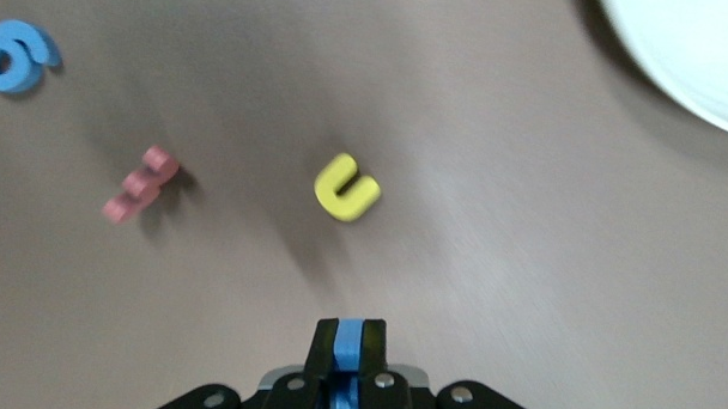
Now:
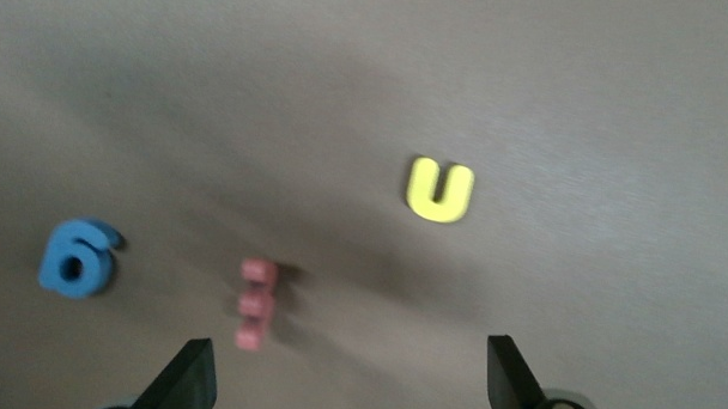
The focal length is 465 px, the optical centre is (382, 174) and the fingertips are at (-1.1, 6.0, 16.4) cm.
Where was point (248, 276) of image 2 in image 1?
[146, 160]
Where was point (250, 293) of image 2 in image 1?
[141, 175]
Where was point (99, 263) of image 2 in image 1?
[28, 73]
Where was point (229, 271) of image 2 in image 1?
[137, 147]
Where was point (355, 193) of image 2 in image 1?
[278, 149]
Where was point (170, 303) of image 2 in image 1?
[69, 143]
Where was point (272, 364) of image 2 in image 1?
[123, 243]
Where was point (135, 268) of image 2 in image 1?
[58, 97]
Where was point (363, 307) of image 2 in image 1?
[230, 240]
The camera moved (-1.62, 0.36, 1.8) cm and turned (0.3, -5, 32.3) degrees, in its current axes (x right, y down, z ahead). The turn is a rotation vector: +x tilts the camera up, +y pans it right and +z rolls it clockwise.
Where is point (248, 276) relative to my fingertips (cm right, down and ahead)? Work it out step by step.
In image 1: (146, 160)
Lens distortion: small
Corrected for the turn = (146, 160) rotated by (-0.3, 5, -32.3) degrees = (221, 275)
Disparity in x = 221 − 248 = -27 px
Pixels from centre = 221 − 382 = -161 px
Depth = (focal length × move right − pixels from centre × move ahead) / disparity = (465 × (-1.62) − (-161) × 1.8) / (-27) = (-753.3 − (-289.8)) / (-27) = -463.5 / (-27) = 17.2 cm
Right of the camera = (x − centre x) × depth / focal length = (248 − 382) × 17.2 / 465 = -5.0 cm
Down from the camera = (y − centre y) × depth / focal length = (276 − 174) × 17.2 / 465 = 3.8 cm
Offset = (right, down, depth) − fingertips = (-5.0, 3.8, 17.2) − (-1.1, 6.0, 16.4) = (-3.9, -2.2, 0.8) cm
Between the fingers? no
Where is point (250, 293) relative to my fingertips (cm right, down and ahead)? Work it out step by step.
In image 1: (141, 175)
Lens distortion: small
Corrected for the turn = (141, 175) rotated by (-0.3, 5, -32.3) degrees = (225, 290)
Disparity in x = 225 − 250 = -25 px
Pixels from centre = 225 − 382 = -157 px
Depth = (focal length × move right − pixels from centre × move ahead) / disparity = (465 × (-1.62) − (-157) × 1.8) / (-25) = (-753.3 − (-282.6)) / (-25) = -470.7 / (-25) = 18.8 cm
Right of the camera = (x − centre x) × depth / focal length = (250 − 382) × 18.8 / 465 = -5.3 cm
Down from the camera = (y − centre y) × depth / focal length = (293 − 174) × 18.8 / 465 = 4.8 cm
Offset = (right, down, depth) − fingertips = (-5.3, 4.8, 18.8) − (-1.1, 6.0, 16.4) = (-4.2, -1.2, 2.4) cm
Between the fingers? no
